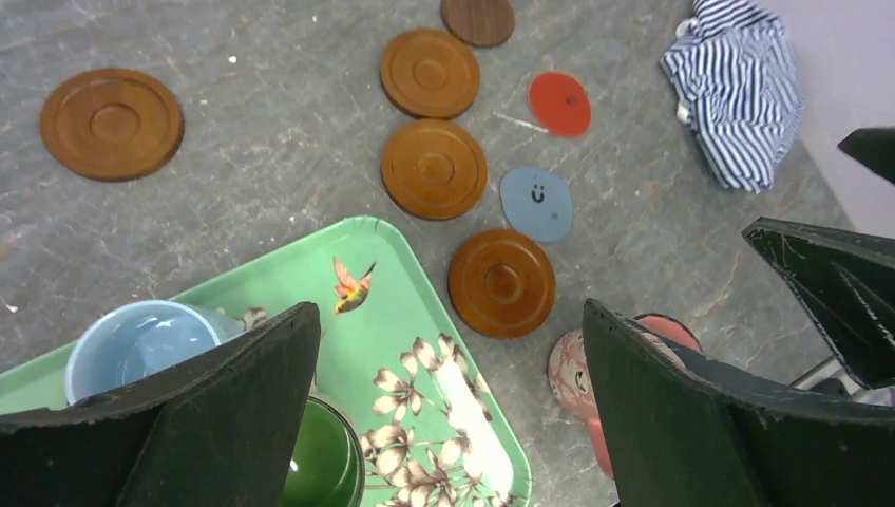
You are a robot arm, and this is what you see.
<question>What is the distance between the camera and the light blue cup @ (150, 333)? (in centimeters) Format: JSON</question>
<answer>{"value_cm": 36.1}</answer>
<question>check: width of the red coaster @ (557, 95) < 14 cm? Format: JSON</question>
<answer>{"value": true}</answer>
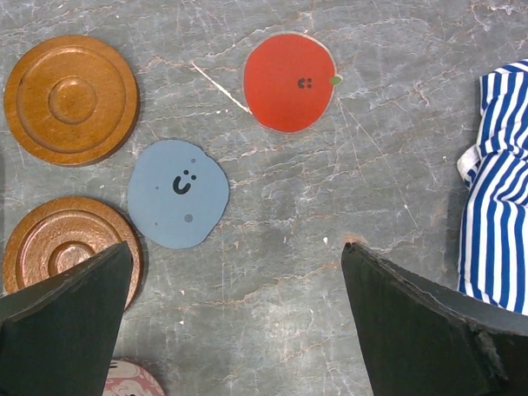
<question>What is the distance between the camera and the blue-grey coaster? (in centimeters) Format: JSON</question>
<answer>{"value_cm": 30.8}</answer>
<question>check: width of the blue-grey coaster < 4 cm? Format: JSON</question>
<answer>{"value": false}</answer>
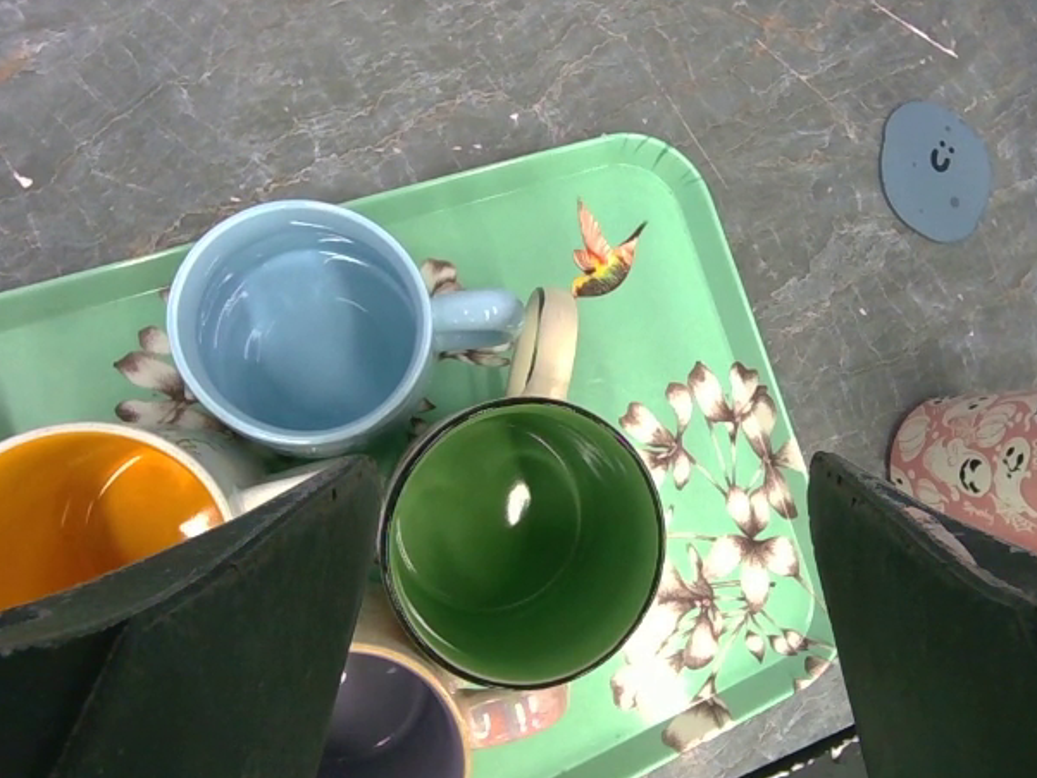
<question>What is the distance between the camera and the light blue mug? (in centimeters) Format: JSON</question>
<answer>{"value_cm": 34.7}</answer>
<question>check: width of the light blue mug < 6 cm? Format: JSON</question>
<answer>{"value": false}</answer>
